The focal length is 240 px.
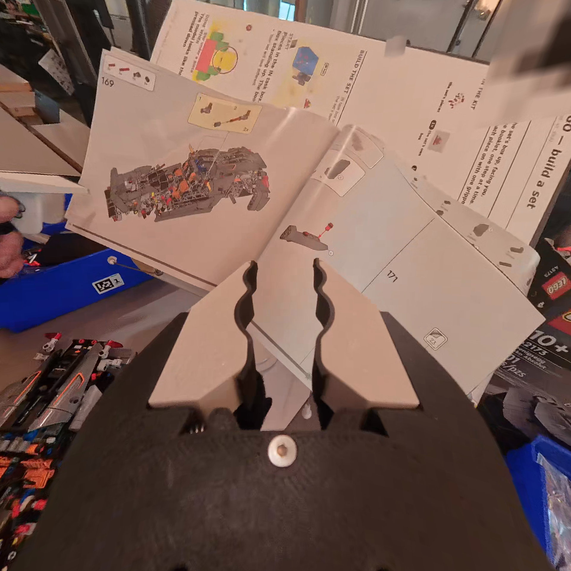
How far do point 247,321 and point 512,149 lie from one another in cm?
28.2

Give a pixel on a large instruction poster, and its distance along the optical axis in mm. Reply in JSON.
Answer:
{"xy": [340, 77], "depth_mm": 242}

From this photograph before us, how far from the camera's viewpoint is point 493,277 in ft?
0.703

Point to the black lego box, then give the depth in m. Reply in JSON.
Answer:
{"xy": [550, 309], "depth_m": 0.218}

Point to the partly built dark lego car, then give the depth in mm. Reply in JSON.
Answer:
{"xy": [62, 386], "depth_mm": 272}

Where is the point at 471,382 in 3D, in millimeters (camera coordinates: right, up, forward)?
(171, -89, 220)

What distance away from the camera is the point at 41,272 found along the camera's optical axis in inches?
12.78

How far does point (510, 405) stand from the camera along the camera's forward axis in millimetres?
288

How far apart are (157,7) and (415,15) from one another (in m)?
4.983

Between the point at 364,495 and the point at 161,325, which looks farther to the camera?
the point at 161,325

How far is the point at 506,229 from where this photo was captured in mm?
215

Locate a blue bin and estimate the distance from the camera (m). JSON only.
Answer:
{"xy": [62, 293], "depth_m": 0.367}

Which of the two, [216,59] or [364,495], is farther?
[216,59]

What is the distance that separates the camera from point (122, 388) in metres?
0.065

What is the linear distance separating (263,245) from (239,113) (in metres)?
0.141

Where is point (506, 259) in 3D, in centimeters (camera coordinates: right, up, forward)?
(19.7, 2.4, 21.4)

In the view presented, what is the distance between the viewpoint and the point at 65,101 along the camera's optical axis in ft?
11.334

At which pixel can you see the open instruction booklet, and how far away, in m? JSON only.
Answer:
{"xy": [216, 191], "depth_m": 0.227}

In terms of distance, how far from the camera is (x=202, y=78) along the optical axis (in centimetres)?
26.8

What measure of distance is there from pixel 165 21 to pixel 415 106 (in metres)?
0.297

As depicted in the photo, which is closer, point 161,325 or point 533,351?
point 533,351

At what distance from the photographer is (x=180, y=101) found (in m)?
0.256
